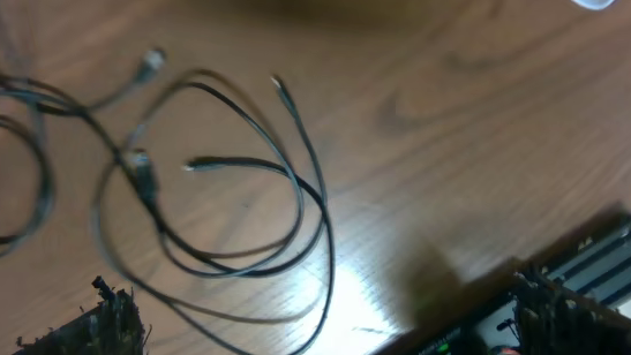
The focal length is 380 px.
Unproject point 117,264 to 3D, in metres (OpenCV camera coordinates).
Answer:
(-0.189, 0.083, 0.354)

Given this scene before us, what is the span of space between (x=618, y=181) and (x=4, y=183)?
0.567 metres

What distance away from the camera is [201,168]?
0.344m

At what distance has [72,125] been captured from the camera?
345 millimetres

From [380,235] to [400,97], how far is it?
0.413 ft

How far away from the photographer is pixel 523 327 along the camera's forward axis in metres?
0.091

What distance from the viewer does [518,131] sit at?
330 mm

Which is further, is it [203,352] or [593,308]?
[203,352]

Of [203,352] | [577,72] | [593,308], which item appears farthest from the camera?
[203,352]

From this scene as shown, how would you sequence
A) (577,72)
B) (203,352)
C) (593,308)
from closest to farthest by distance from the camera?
(593,308) < (577,72) < (203,352)

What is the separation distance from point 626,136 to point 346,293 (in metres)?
0.287

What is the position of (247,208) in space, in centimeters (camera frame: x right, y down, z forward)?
(-6.2, 2.8, 34.5)

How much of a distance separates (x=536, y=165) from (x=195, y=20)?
331 millimetres

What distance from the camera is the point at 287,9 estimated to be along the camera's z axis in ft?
1.079

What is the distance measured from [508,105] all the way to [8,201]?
0.469 m

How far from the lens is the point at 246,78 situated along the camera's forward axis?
1.101ft

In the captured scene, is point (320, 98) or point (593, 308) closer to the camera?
point (593, 308)

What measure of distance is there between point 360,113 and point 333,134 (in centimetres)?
3.0

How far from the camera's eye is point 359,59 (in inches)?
13.00

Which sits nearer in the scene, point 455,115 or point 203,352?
point 455,115

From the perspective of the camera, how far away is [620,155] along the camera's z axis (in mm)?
328

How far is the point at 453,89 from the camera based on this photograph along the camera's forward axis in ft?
1.079

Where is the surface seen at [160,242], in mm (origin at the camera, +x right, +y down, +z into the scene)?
(-145, 61, 351)
